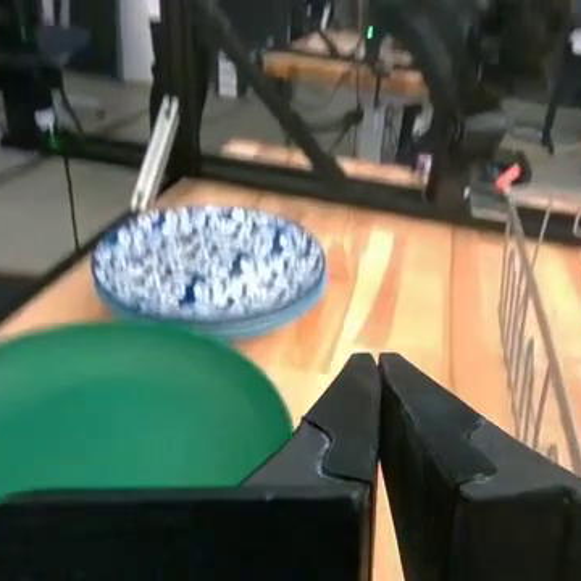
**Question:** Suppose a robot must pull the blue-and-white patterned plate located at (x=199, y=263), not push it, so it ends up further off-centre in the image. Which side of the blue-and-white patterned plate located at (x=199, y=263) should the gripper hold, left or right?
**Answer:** left

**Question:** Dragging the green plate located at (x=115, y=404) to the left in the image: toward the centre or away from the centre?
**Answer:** away from the centre

